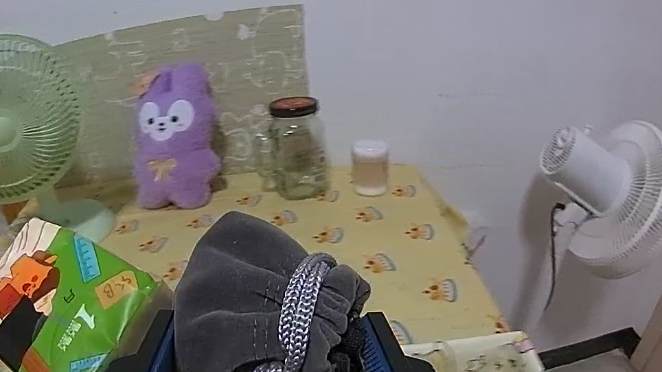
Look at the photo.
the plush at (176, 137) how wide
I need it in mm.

about 122 mm

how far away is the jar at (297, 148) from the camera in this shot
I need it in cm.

about 59.3 cm

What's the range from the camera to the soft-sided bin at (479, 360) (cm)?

about 22.9 cm

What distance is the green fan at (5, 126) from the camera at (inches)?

about 16.2 in

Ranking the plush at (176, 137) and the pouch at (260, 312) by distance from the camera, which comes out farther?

the plush

